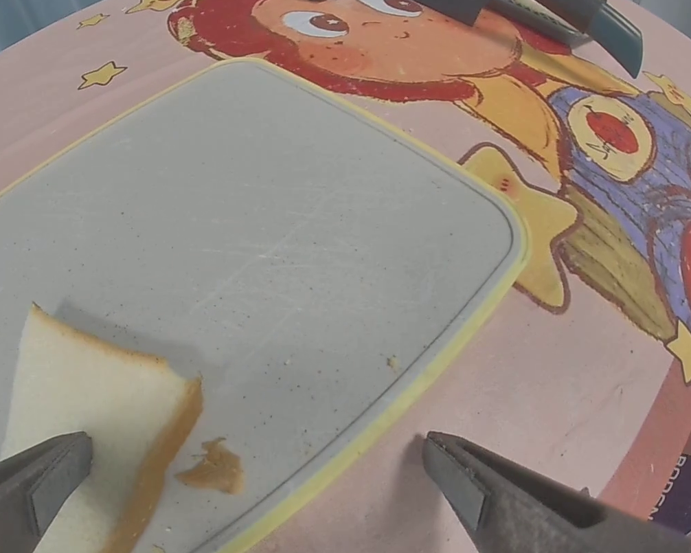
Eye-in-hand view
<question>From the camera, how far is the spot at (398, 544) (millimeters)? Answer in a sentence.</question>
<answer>Measured from the camera, the spot at (398, 544) is 87 millimeters away.</answer>
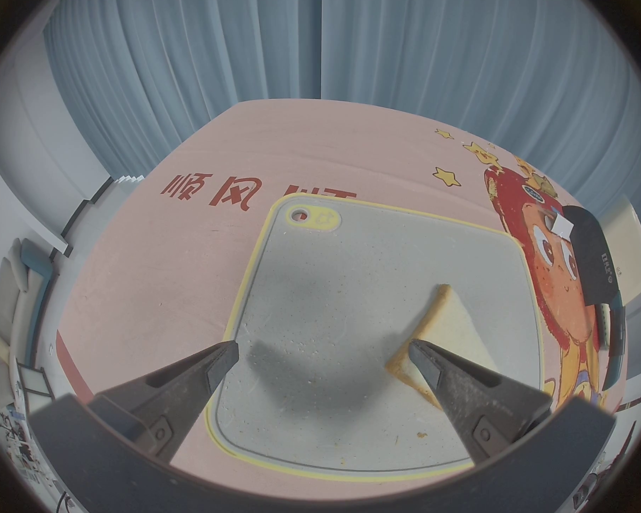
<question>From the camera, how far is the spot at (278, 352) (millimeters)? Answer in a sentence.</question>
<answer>Measured from the camera, the spot at (278, 352) is 101 millimeters away.</answer>
